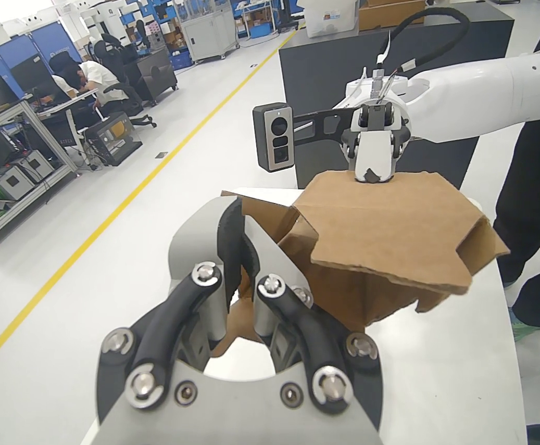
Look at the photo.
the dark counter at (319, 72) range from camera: 96.8 centimetres
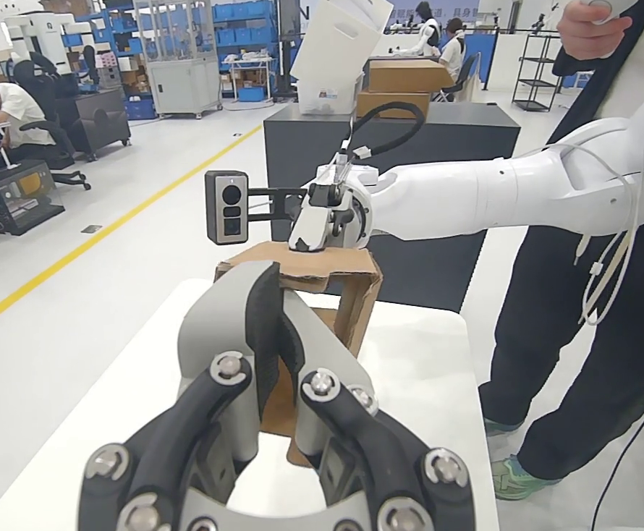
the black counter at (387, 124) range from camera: 105.9 centimetres
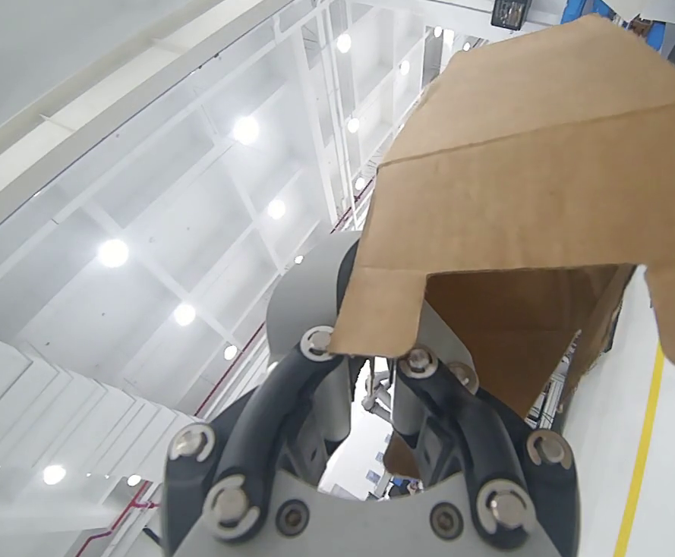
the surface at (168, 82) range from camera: 439.6 centimetres
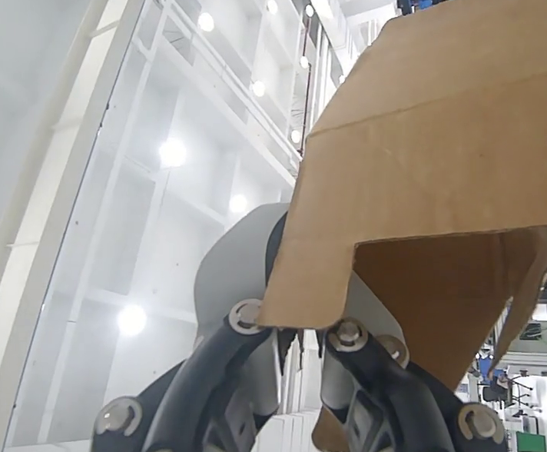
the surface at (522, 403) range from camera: 589.7 centimetres
